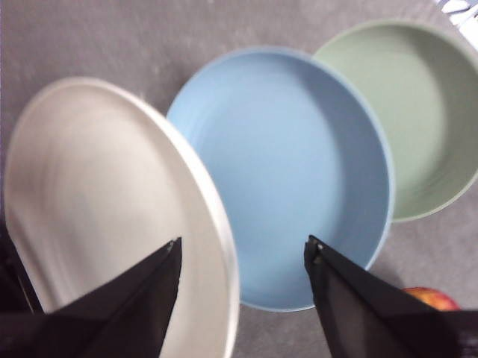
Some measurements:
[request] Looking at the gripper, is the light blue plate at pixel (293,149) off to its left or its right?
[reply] Right
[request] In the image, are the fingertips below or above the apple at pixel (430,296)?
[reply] Above
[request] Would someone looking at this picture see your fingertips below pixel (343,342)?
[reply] No
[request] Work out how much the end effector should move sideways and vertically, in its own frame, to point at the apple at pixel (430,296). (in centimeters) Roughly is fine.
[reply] Right by 18 cm / down by 15 cm
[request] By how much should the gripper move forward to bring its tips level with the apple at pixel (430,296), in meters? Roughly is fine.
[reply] Roughly 0.16 m
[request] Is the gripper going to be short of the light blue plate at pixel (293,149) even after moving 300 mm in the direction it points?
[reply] No
